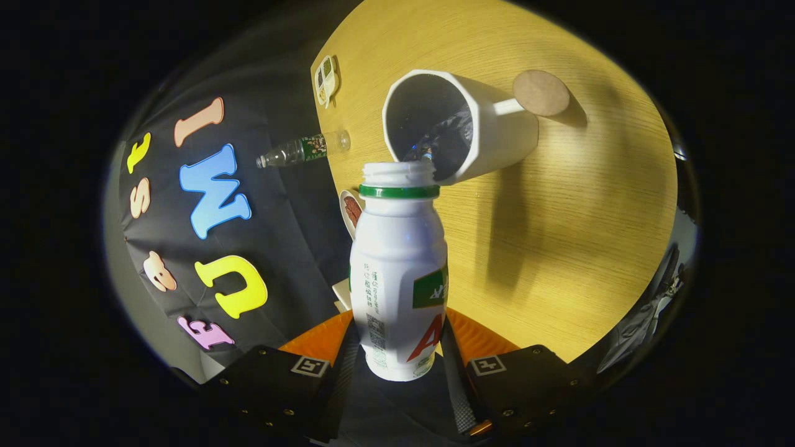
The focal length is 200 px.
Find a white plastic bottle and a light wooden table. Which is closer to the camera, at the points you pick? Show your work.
White plastic bottle: at (399, 272), depth ≈ 8.5 cm
Light wooden table: at (559, 248), depth ≈ 14.8 cm
Comparison: 8.5 < 14.8
Closer: white plastic bottle
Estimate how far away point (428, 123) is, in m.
0.133
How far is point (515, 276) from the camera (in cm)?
20.4
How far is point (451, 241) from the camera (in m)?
0.275
